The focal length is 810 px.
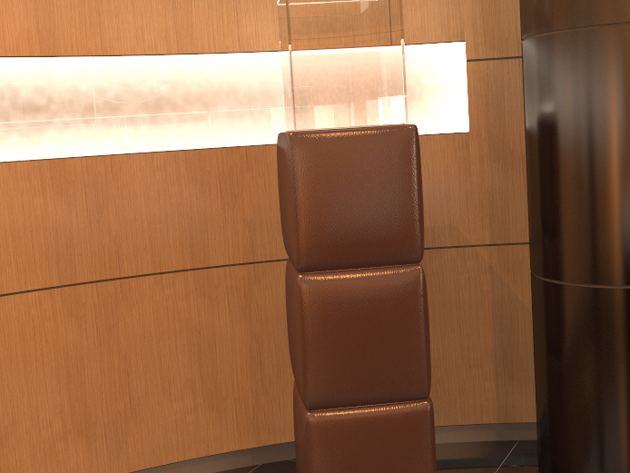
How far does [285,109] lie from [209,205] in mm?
651

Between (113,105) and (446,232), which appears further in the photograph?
(446,232)

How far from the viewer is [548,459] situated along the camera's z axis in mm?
2920

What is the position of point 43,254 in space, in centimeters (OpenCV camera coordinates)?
(-108, 7, 321)

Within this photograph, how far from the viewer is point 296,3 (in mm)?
2689

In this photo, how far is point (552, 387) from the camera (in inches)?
112

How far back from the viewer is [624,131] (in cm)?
255

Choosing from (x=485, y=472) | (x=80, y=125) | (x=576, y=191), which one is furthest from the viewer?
(x=485, y=472)

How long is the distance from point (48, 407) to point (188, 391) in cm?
58

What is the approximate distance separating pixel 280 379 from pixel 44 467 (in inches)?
41.0

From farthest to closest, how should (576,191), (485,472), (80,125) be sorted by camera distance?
(485,472)
(80,125)
(576,191)

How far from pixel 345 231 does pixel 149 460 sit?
146 cm

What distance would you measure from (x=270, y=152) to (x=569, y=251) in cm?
139

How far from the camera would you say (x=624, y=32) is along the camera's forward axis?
2503 millimetres

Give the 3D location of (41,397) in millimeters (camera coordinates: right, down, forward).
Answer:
(-1095, 641, 3253)

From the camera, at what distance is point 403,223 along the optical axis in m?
2.78

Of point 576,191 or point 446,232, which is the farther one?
point 446,232

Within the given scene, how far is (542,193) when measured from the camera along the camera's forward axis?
2771 millimetres

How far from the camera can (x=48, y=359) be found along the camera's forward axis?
3255 mm

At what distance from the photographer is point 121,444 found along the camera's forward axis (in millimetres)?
3431

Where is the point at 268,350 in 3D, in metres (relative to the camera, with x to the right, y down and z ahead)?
(-0.21, 0.51, 3.62)

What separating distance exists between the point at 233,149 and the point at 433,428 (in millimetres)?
1430
